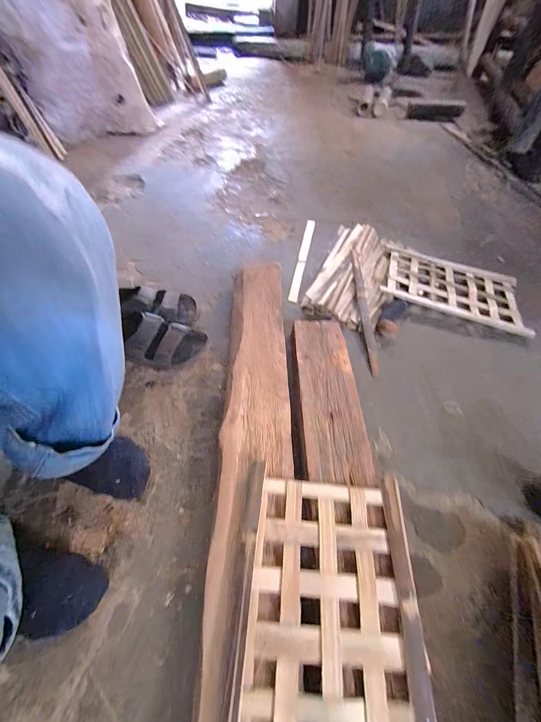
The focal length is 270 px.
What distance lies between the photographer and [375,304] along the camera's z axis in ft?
2.23

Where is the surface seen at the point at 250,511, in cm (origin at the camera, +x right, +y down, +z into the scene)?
(-2.8, 21.6, 38.4)

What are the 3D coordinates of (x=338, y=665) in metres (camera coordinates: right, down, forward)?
(0.078, 0.348, 0.306)

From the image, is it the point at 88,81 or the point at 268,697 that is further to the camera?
the point at 88,81

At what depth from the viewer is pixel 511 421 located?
50.0cm

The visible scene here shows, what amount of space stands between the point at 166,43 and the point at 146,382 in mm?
2655

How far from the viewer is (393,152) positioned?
4.614 ft

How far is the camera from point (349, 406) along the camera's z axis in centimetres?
49.1

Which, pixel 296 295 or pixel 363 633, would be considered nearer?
pixel 363 633

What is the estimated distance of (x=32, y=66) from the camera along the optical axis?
1.08 metres

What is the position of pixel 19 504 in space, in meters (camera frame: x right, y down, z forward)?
(-0.395, 0.226, 0.423)

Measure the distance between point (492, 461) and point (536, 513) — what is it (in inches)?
3.40

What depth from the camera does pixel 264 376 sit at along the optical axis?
519 mm

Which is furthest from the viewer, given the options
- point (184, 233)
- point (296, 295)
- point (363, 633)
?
point (184, 233)

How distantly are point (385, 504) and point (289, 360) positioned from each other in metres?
0.31

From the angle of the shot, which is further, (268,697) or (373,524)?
(373,524)

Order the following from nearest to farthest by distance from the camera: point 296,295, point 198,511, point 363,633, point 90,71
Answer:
1. point 363,633
2. point 198,511
3. point 296,295
4. point 90,71

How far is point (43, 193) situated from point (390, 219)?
101.1 centimetres

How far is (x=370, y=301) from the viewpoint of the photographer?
26.89 inches

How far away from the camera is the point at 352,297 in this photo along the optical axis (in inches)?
26.93

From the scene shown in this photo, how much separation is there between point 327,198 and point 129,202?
703 millimetres

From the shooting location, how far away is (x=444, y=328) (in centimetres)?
65.8

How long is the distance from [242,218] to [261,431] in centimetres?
75.3
